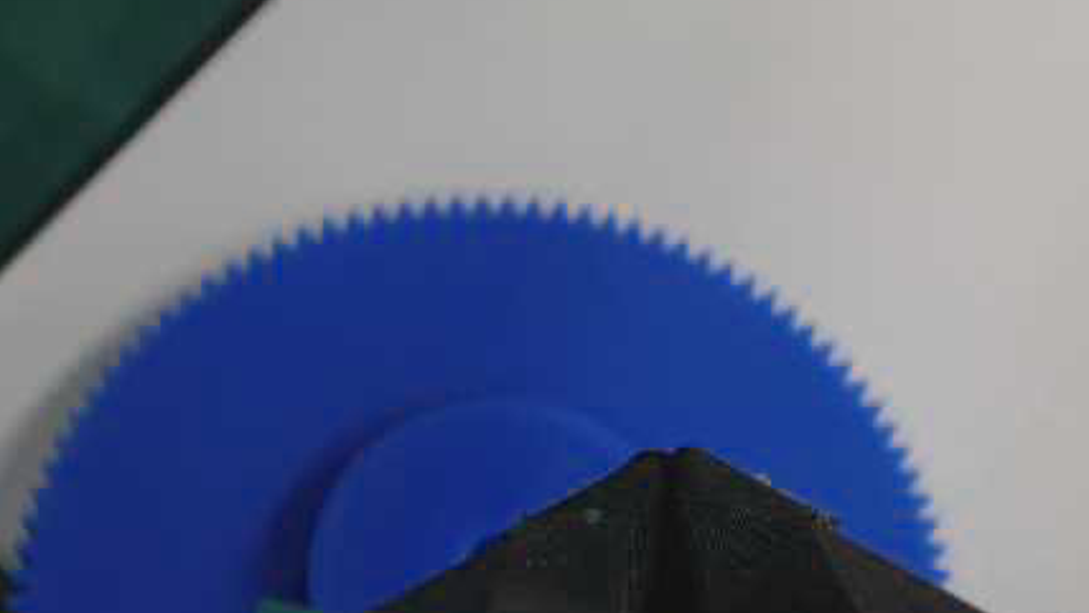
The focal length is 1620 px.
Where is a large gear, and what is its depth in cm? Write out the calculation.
Location: (474, 347)
Edges: (17, 587), (823, 345)
Span in pixels = sqrt((823 - 17)^2 + (587 - 345)^2) = 842 px
Real span ≈ 14.0 cm
Distance from the camera = focal length * real span / span in pixels = 1620 * 14.0 / 842 = 26.9 cm
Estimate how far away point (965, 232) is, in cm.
32.8
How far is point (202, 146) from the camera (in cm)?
30.7
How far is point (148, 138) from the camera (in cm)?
30.5
